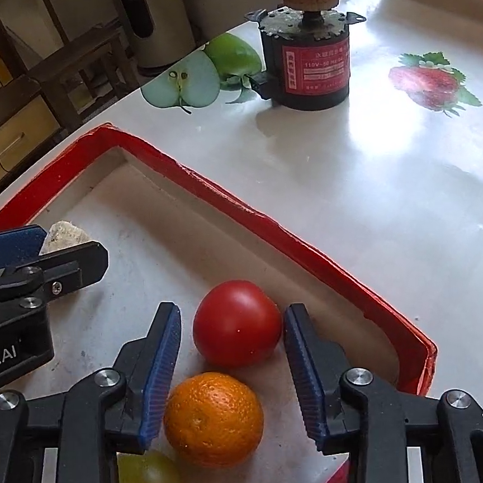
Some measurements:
true width of the red tomato seen at (237, 327) (centimetres) ... 3
farther from lens, the green grape seen at (150, 478) or the red-rimmed tray ... red-rimmed tray
depth to the red tomato seen at (237, 327) (centimetres) ... 11
